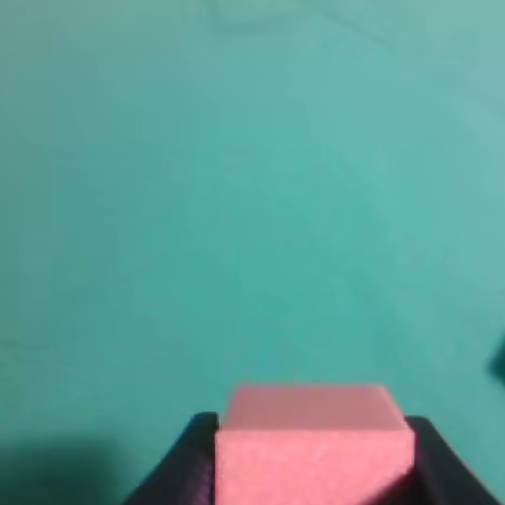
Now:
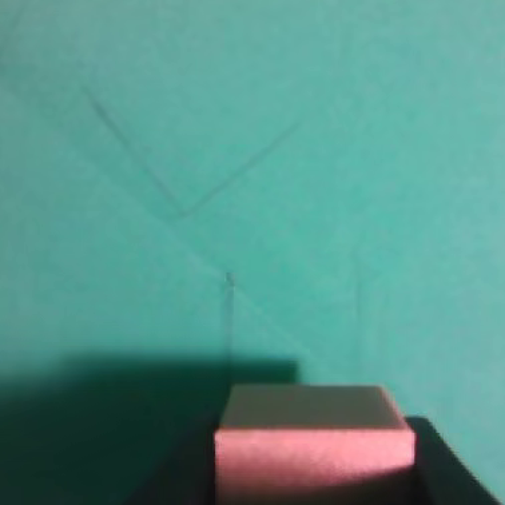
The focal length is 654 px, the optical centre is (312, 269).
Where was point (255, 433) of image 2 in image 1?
moved
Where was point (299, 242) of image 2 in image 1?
out of view
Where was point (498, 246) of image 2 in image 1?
out of view
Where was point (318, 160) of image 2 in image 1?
out of view
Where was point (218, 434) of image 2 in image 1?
on the gripper
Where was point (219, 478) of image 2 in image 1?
on the gripper
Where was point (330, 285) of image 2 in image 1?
out of view
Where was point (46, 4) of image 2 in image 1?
out of view
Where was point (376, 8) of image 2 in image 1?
out of view
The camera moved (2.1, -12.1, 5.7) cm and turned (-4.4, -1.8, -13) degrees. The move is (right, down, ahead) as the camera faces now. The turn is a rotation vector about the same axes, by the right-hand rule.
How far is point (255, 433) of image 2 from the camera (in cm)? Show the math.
Same point in image 1: it moved, so can't triangulate
Estimated depth ≈ 9.8 cm
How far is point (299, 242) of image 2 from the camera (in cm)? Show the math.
Same point in image 1: out of view, so can't triangulate
Estimated depth ≈ 14.6 cm
